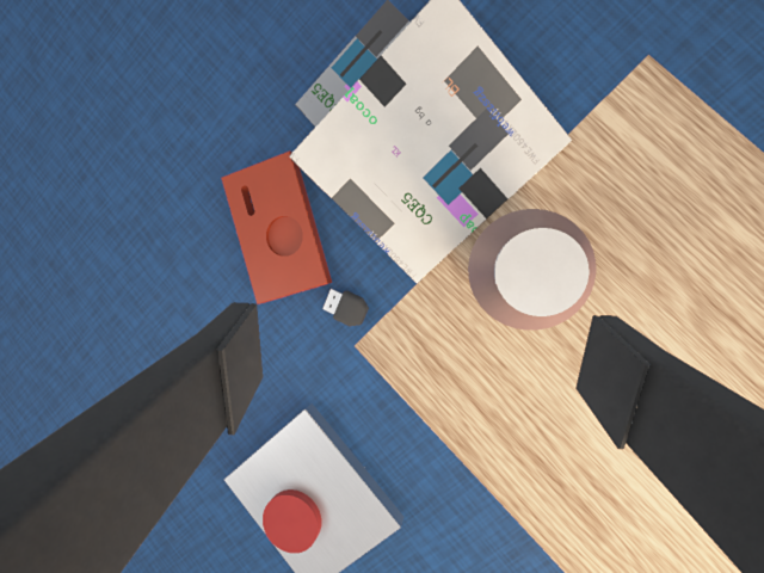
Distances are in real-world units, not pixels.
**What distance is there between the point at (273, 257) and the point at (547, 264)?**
~7.2 inches

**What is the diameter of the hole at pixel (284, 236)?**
~1.0 inches

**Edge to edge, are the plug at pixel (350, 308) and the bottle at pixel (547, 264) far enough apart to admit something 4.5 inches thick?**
Nope

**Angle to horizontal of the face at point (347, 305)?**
~1°

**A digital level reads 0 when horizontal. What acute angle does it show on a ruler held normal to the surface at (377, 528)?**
~90°

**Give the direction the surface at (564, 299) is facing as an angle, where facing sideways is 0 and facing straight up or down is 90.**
~90°

